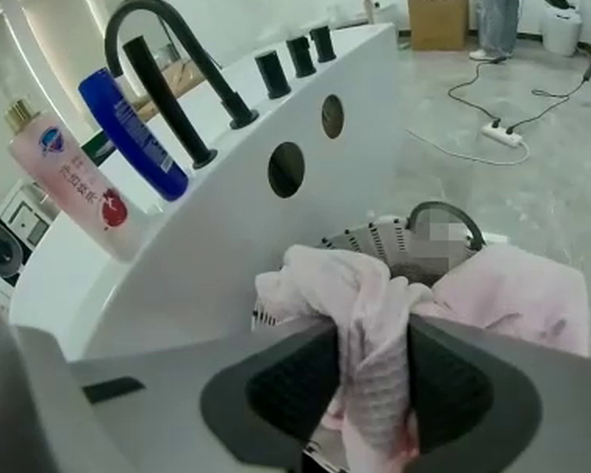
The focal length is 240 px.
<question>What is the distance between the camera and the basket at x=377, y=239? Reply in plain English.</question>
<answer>About 15.7in.</answer>
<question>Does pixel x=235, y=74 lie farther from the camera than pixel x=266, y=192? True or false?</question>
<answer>True.</answer>
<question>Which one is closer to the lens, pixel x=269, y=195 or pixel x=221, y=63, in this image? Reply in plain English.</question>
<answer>Pixel x=269, y=195 is closest.</answer>
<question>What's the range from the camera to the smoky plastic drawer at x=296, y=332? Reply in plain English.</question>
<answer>I'd need a view that shows the smoky plastic drawer, and this one doesn't.</answer>
